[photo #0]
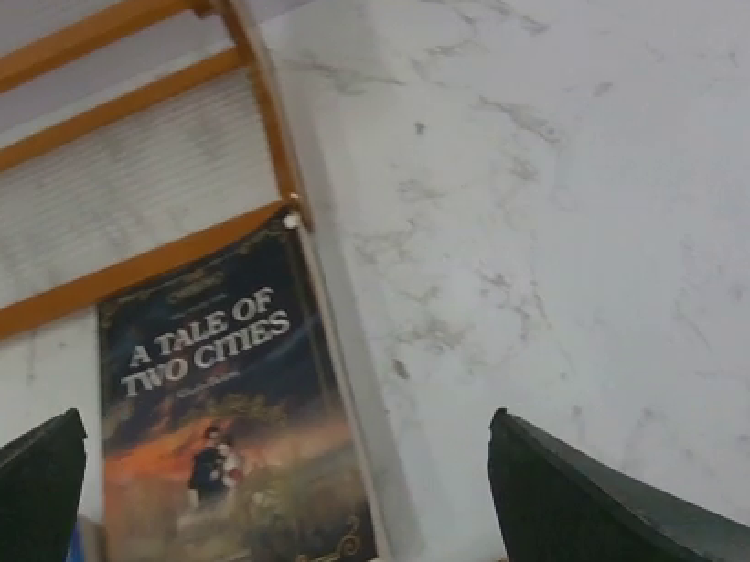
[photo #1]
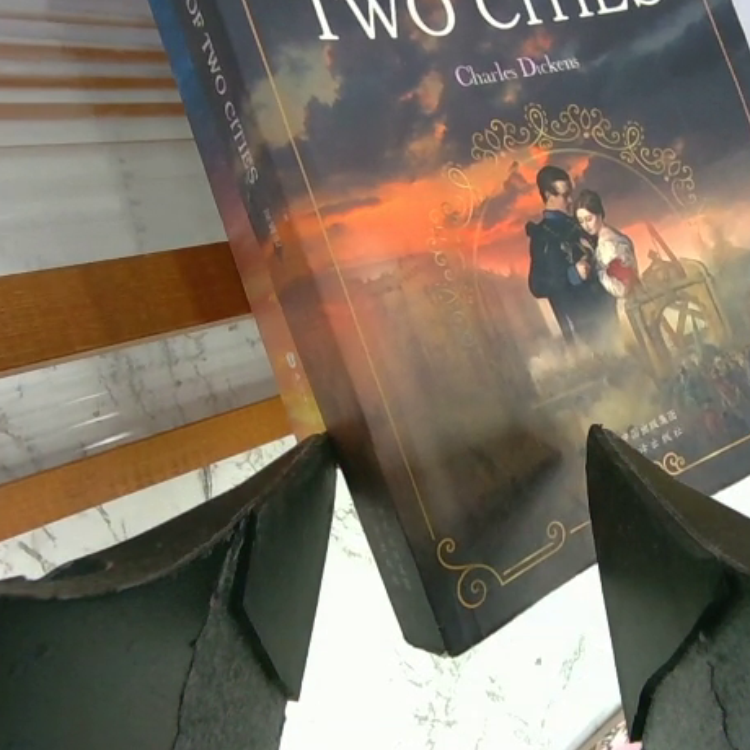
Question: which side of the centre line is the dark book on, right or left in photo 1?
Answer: right

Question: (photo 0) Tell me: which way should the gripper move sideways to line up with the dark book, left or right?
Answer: left

